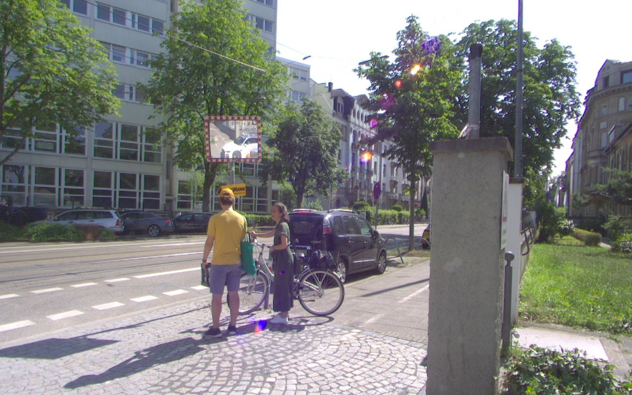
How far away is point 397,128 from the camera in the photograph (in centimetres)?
1503

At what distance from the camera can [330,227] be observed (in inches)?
340

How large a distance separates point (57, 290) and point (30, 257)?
567 centimetres

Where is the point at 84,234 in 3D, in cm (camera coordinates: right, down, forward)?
(-1070, 164, 1836)

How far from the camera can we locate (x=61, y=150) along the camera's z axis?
2933 centimetres

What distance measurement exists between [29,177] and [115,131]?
6644 millimetres

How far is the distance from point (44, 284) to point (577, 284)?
34.3ft

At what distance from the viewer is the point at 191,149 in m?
29.5

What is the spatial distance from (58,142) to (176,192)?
10723 millimetres

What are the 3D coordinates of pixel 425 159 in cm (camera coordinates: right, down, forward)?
(458, -152, 1692)

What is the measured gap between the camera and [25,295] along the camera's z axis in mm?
6933

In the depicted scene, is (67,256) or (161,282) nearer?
(161,282)

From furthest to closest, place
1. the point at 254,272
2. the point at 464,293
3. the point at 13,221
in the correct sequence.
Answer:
1. the point at 13,221
2. the point at 464,293
3. the point at 254,272

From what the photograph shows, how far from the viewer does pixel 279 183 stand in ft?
137

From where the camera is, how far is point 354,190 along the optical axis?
61.8 metres

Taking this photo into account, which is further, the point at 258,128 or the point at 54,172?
the point at 54,172

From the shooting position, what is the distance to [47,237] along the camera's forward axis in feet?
56.9

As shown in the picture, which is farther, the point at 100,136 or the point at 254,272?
the point at 100,136

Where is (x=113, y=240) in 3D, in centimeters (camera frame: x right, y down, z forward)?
(-981, 202, 1920)

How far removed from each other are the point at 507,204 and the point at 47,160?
33371 millimetres

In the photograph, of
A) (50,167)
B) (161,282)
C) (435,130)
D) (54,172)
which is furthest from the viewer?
(54,172)

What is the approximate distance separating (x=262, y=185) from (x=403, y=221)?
32.3m

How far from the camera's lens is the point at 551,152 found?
26425 millimetres
